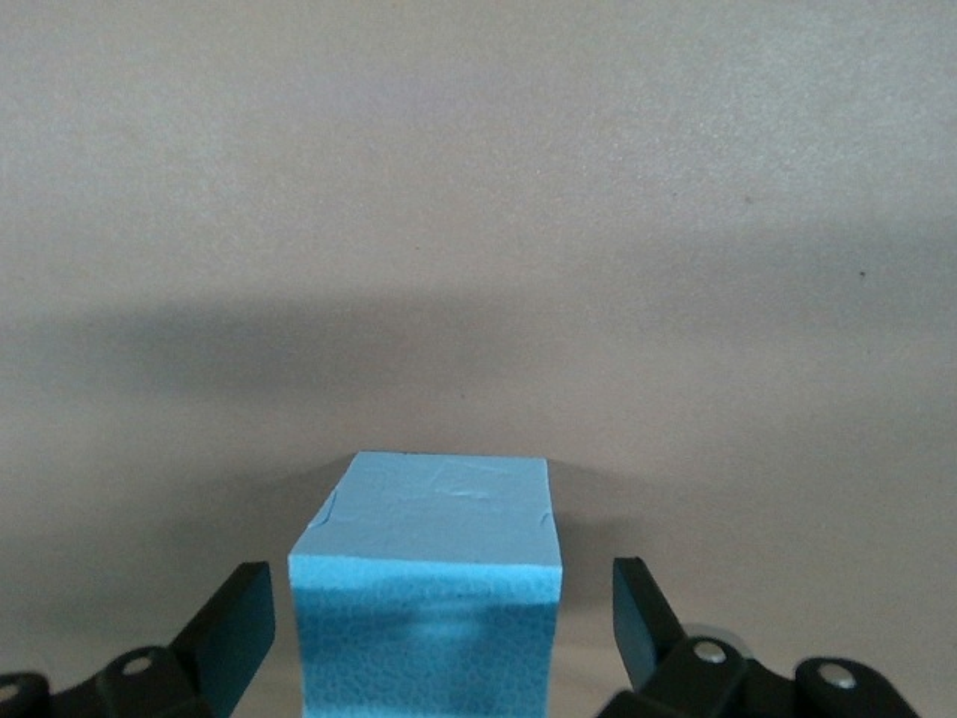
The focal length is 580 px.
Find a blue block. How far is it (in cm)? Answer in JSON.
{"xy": [426, 564], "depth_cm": 12.3}
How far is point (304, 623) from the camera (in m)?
0.128
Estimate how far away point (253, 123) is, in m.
0.164
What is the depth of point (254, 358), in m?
0.178
